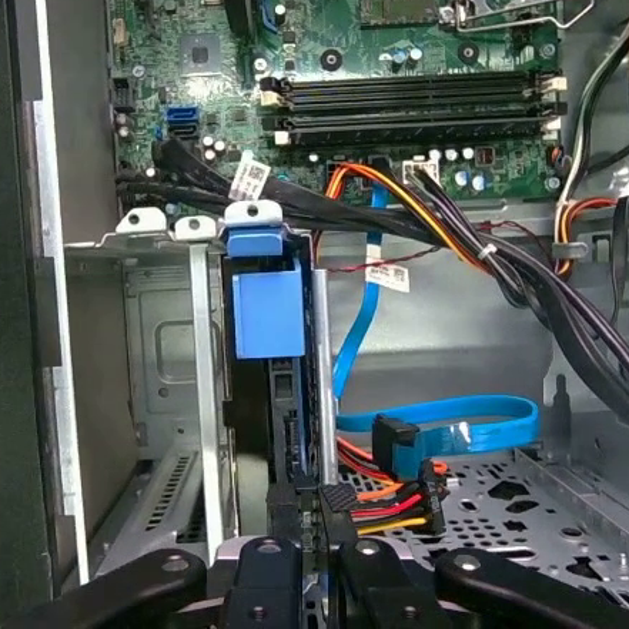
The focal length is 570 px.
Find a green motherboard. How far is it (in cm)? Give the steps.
Pixel: (343, 12)
Edge pixels: (111, 72), (552, 72)
Span in the image = 552 - 111 = 441 px
Actual span ~ 23.8 cm
Distance from the camera = focal length * actual span / span in the image = 570 * 23.8 / 441 = 30.8 cm
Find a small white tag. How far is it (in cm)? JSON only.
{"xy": [387, 275], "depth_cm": 26.9}
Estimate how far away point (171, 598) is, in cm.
10.0
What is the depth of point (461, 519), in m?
0.259
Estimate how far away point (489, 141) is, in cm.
30.9
